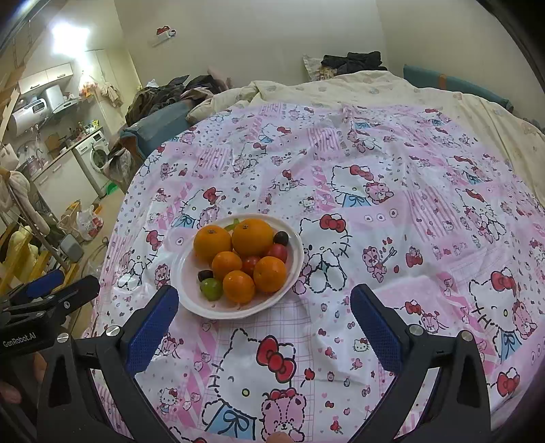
Question: For the white plate at 293,273 and point 240,115, which is farther from the camera? Tell me briefly.
Answer: That's point 240,115.

Question: For point 229,286 and point 165,110, which is farther from the camera? Tell me briefly.
Answer: That's point 165,110.

Question: For the cartoon-print cloth at 375,239 and point 189,257, which is farther from the camera? Tell me briefly.
Answer: That's point 189,257.

Question: For the green plum at 211,289 and point 290,75, which is farther from the camera? Tell me briefly.
Answer: That's point 290,75.

Question: For point 302,175 and point 172,295, which is farther from the camera? Tell me briefly.
Answer: That's point 302,175.

Question: Work out how far the white plate at 293,273 is from the cartoon-print cloth at 375,239. Roughly is fine. Tell me briefly.
Answer: Just about 13cm.

